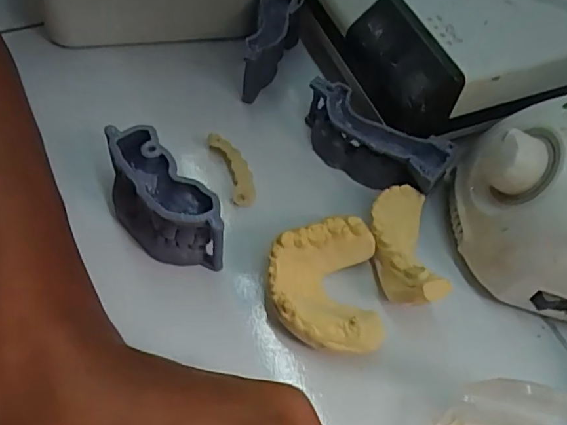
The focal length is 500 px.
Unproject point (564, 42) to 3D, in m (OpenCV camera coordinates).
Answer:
(0.149, -0.090, 0.264)

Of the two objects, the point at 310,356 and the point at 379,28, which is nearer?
the point at 310,356

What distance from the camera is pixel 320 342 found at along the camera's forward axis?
223 mm

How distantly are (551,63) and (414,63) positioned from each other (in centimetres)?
7.4

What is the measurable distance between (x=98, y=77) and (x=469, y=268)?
26.0 centimetres

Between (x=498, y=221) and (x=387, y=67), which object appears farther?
(x=387, y=67)

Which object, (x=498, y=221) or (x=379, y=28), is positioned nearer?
(x=498, y=221)

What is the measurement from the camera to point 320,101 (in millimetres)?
289

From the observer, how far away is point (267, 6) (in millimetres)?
314

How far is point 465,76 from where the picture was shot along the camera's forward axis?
0.245 meters

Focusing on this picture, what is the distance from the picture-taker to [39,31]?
31.9cm

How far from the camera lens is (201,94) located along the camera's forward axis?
32.2cm

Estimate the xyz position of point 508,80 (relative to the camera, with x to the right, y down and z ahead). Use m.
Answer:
(0.117, -0.069, 0.260)

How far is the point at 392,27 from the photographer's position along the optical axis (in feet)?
0.878

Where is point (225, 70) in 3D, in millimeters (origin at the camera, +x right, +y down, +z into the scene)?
(-38, -92, 325)

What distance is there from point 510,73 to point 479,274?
10.4 cm

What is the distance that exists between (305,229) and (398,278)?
1.96 inches

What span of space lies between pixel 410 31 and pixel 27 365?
227 millimetres

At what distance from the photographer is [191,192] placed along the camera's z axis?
234 mm

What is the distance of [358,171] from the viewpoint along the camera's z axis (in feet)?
0.942

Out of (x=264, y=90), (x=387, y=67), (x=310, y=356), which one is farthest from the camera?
(x=264, y=90)

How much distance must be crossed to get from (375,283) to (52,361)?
153 millimetres

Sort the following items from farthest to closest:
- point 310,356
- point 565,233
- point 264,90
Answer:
point 264,90
point 310,356
point 565,233
